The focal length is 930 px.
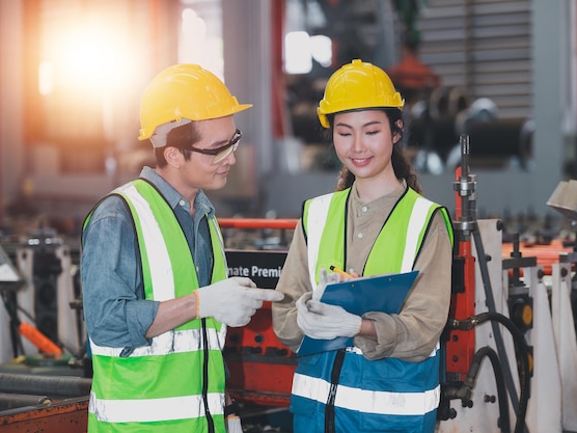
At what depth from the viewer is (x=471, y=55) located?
15.9m

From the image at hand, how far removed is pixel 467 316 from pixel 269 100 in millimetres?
9520

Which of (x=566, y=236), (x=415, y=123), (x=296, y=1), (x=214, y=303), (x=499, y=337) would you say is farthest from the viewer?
(x=296, y=1)

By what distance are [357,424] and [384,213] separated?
0.56m

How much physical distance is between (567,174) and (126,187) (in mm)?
8972

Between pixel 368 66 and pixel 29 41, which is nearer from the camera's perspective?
pixel 368 66

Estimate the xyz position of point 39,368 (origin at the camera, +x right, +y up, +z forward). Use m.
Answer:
(-1.16, -0.71, 4.37)

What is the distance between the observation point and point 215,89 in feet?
8.24

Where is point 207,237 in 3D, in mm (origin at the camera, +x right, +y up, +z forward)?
(-222, -57, 2542)

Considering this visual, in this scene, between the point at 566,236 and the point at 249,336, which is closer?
the point at 249,336

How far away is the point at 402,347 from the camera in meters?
2.30

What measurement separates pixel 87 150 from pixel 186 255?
580 inches

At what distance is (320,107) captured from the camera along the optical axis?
8.58 feet

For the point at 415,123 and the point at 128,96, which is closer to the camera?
the point at 415,123

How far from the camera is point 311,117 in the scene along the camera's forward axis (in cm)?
1301

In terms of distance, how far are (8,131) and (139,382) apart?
15.0 metres

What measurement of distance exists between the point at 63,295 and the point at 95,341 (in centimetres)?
325

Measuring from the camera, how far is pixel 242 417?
4.68 meters

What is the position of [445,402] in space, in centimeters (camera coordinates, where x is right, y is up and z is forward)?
(56, -66, 332)

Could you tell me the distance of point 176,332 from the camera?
2.36 m

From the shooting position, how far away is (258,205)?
12.4m

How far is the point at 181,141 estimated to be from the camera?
8.05 ft

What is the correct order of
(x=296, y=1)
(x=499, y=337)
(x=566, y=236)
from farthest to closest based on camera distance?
(x=296, y=1) → (x=566, y=236) → (x=499, y=337)
